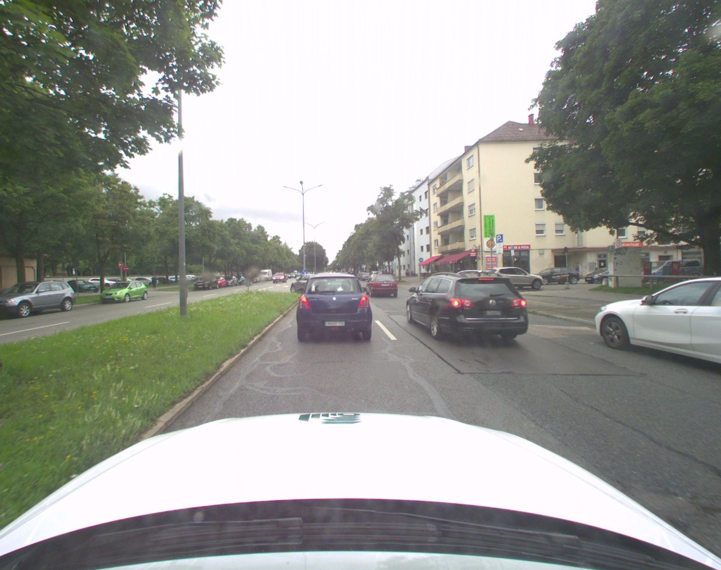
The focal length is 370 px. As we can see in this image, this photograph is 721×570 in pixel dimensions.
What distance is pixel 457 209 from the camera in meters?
50.5

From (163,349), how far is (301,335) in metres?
3.02

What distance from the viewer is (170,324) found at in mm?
9077

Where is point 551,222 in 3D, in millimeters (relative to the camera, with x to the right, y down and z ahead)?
(20049, -6656, 41989)

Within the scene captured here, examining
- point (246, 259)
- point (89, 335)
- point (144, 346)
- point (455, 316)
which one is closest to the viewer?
point (144, 346)

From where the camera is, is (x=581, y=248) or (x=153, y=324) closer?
(x=153, y=324)

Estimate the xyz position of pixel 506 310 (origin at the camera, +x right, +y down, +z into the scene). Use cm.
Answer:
(268, 46, 732)

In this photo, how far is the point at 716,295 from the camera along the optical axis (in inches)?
243

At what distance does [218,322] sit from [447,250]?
45455 mm

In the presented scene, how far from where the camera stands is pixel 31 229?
2252 cm

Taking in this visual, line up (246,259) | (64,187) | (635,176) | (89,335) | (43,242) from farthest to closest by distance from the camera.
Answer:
(246,259) > (43,242) > (635,176) > (89,335) > (64,187)

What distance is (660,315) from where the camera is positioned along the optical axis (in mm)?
6896

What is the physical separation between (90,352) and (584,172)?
1856 cm

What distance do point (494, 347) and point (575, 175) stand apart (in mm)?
14171

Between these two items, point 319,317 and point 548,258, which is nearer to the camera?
point 319,317

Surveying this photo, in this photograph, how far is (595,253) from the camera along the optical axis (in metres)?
40.7

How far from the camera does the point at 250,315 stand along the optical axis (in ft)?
32.8

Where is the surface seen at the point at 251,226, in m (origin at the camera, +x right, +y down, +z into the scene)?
(-20.71, -10.73, 67.99)

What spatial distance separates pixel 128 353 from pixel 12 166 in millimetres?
3174

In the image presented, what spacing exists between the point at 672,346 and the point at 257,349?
713cm

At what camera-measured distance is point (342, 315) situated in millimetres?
7979

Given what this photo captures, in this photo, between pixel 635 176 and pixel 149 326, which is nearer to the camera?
pixel 149 326

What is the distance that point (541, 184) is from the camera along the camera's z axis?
20037 mm
